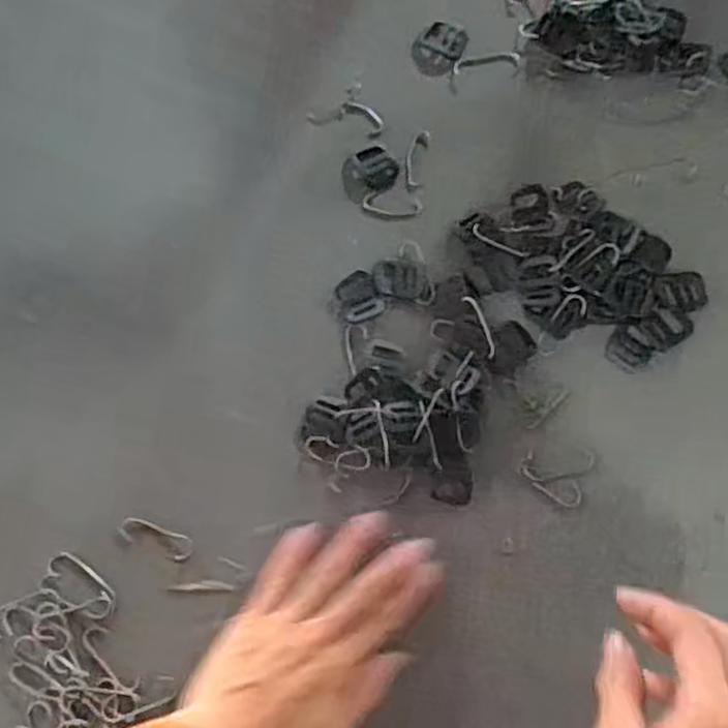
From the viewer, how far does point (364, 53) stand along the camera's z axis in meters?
0.515

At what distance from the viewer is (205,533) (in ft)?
1.441

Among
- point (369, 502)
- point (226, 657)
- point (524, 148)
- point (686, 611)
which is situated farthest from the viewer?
point (524, 148)

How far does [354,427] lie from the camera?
1.474ft

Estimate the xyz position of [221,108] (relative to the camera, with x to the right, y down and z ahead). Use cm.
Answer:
(-9.7, -17.4, 50.4)

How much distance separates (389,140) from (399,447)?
0.689 feet

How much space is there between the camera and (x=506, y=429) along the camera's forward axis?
454 millimetres

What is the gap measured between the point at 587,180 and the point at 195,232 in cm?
26.3

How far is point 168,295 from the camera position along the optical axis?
475 millimetres

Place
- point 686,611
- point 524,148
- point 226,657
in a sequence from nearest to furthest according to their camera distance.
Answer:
point 686,611, point 226,657, point 524,148

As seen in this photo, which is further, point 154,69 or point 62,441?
point 154,69

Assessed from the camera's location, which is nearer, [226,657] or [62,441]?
[226,657]

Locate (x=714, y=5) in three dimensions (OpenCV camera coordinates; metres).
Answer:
(0.247, -0.253, 0.523)

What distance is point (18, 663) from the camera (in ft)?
1.361

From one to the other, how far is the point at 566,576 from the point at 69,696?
290 millimetres

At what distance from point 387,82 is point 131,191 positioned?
0.189 meters

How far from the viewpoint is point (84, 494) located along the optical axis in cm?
44.0

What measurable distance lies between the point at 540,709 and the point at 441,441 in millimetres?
161

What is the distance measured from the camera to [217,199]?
49.2cm

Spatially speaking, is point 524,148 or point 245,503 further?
point 524,148

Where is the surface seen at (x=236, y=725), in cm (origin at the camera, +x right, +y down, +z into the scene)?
(-6.4, 18.2, 37.4)

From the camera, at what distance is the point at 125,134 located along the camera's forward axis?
49.3 cm

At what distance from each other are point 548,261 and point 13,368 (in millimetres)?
338
